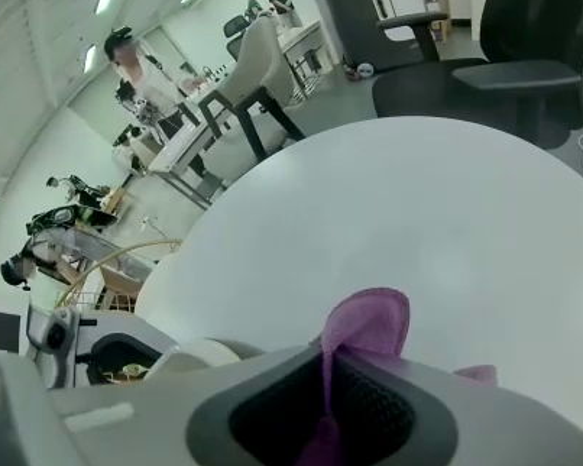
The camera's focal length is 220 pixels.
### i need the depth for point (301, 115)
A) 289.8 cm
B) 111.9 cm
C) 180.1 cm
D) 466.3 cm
C) 180.1 cm

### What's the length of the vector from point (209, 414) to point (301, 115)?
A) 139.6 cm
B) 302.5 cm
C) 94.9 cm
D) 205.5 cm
D) 205.5 cm

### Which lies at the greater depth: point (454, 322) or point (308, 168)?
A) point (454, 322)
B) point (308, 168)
B) point (308, 168)

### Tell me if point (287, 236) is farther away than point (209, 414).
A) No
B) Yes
B) Yes

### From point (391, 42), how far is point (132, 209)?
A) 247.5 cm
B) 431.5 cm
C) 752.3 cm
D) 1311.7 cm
B) 431.5 cm

